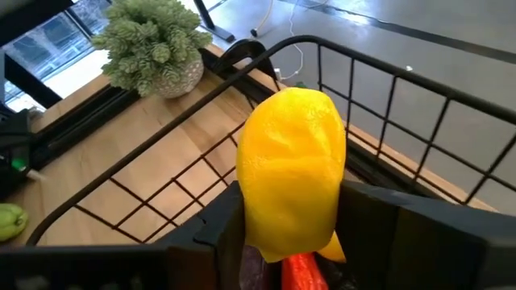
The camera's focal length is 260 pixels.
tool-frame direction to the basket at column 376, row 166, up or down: down
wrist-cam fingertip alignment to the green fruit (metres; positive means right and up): (-0.326, -0.141)
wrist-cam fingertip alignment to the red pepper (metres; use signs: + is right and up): (+0.015, -0.087)
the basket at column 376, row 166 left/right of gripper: right
